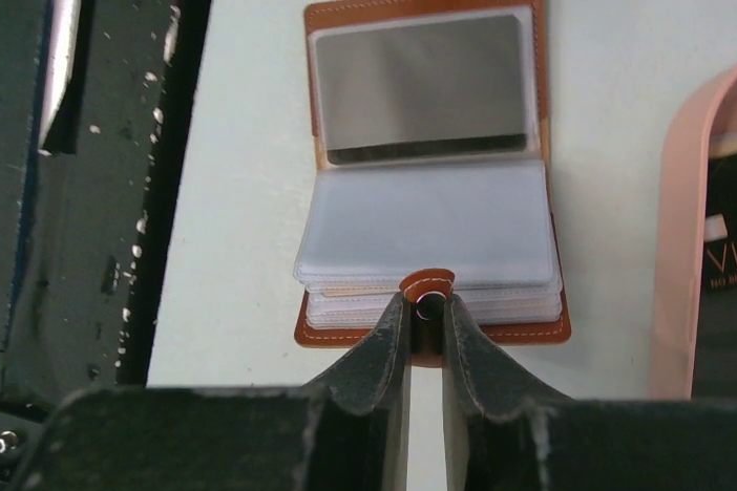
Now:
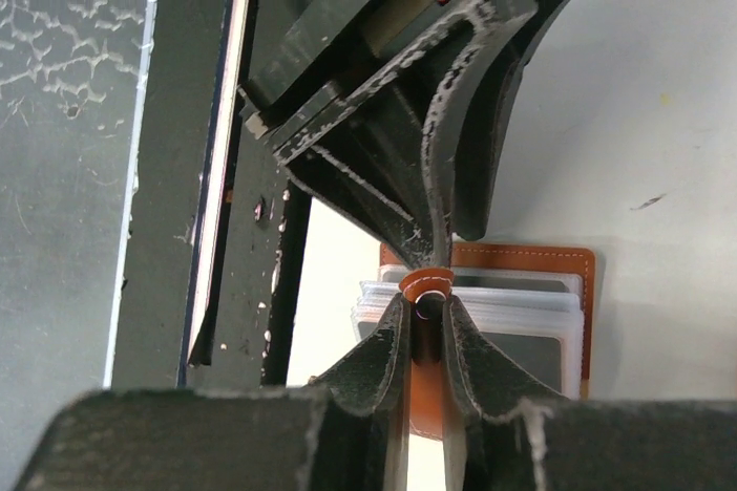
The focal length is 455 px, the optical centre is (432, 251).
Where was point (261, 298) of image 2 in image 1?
[150, 68]
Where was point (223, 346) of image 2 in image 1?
[94, 129]
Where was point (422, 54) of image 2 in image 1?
out of view
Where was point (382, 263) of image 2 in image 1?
[312, 29]
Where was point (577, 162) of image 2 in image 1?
out of view
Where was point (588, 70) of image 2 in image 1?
out of view
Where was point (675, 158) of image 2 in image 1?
out of view
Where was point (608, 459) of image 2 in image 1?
on the gripper
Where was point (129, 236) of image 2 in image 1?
out of view
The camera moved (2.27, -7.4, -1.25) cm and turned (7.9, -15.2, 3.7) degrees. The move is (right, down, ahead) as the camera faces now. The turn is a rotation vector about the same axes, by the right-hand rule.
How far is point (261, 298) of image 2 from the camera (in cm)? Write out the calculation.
Match in image 1: (150, 68)
Lens distortion: small
Corrected for the turn = (150, 68) rotated by (-7.9, 15.2, -3.7) degrees = (296, 166)
Shift in y = 166 - 298 = -132 px
Pixels from centre = 166 - 251 = -85 px
Depth = (focal length * move down - pixels from centre * move ahead) / shift = (455 * (-7.4) - (-85) * (-1.25)) / (-132) = (-3367 - 106.25) / (-132) = -3473.25 / (-132) = 26.3 cm
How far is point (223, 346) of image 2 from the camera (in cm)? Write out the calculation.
Match in image 1: (94, 129)
Lens distortion: small
Corrected for the turn = (94, 129) rotated by (-7.9, 15.2, -3.7) degrees = (255, 221)
Shift in y = 221 - 346 = -125 px
Pixels from centre = 221 - 251 = -30 px
Depth = (focal length * move down - pixels from centre * move ahead) / shift = (455 * (-7.4) - (-30) * (-1.25)) / (-125) = (-3367 - 37.5) / (-125) = -3404.5 / (-125) = 27.2 cm
